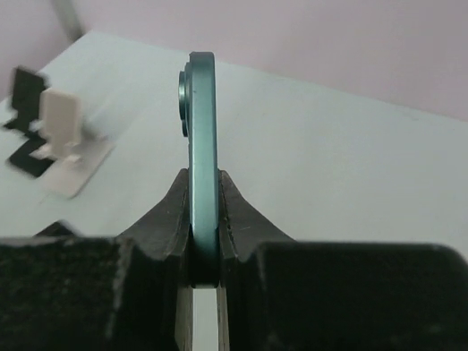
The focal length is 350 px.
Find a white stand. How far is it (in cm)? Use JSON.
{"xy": [72, 147], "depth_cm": 48.2}
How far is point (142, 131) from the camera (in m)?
0.575
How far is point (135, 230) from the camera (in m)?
0.086
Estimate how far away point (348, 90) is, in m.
0.591
